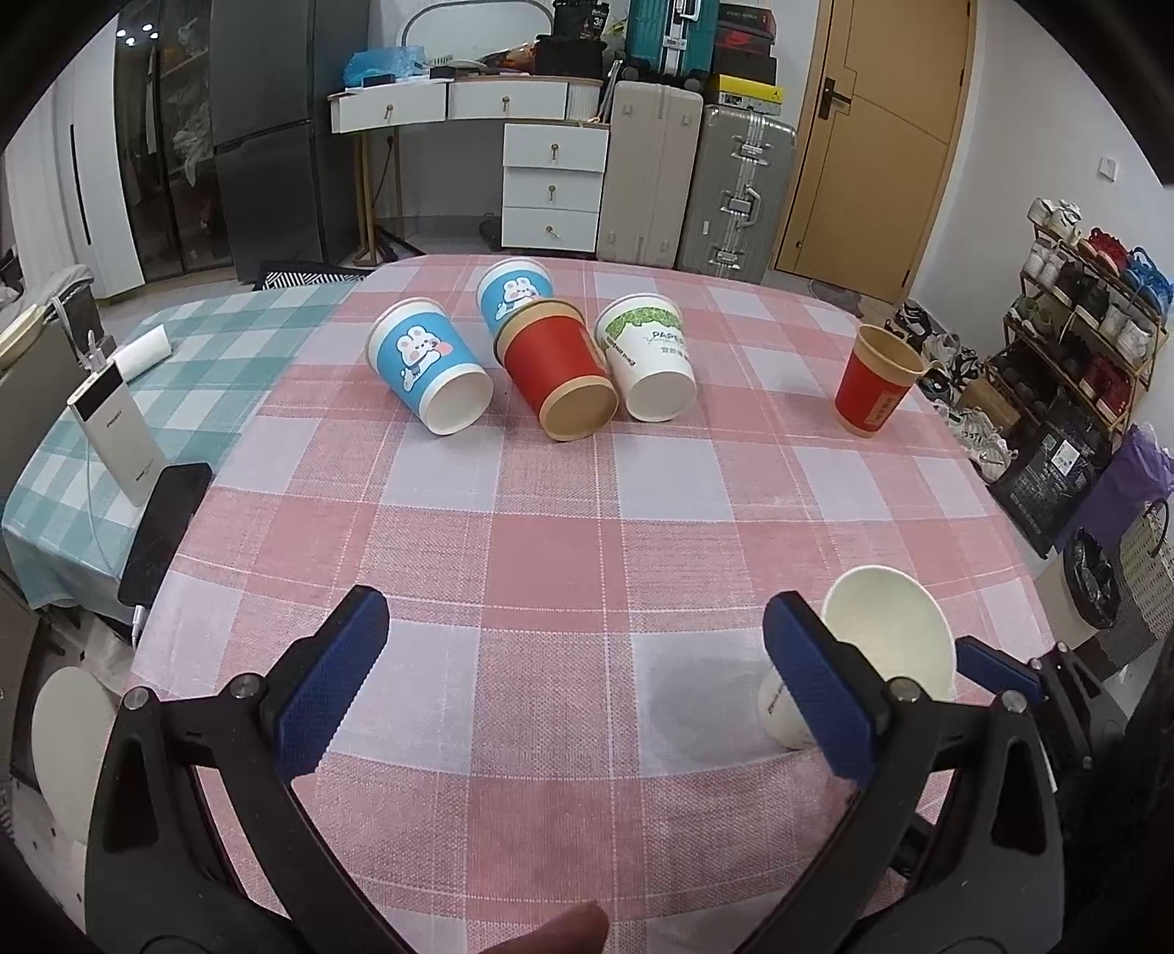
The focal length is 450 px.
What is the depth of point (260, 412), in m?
0.312
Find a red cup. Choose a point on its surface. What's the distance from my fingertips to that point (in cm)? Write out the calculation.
Where the fingertips would meet: pixel (574, 579), depth ≈ 13.1 cm
Red cup: pixel (544, 346), depth ≈ 29.9 cm
Ahead = object depth - fingertip depth = 29.9 - 13.1 = 16.8 cm
Right of the fingertips ≈ -2.1 cm
Down from the fingertips ≈ -11.4 cm
Straight-line distance = √(ahead² + right² + down²) = √(16.8² + (-2.1)² + (-11.4)²) = 20.4 cm
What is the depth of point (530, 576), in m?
0.242
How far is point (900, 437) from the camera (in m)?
0.369
